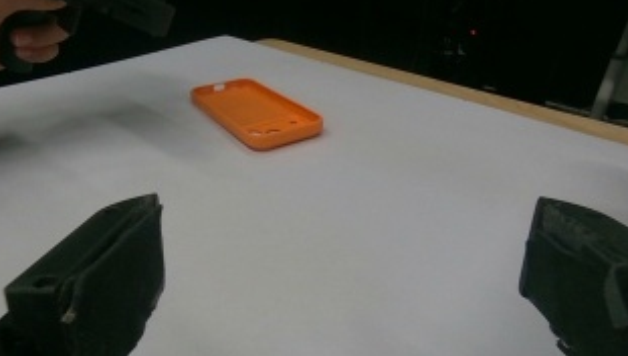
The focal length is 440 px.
please estimate depth for point x=316, y=306
22.5 cm
Quick one: depth of the phone case at x=257, y=112?
43.0 cm
Which is the more faraway one, point x=572, y=81 or point x=602, y=138?
Point x=572, y=81
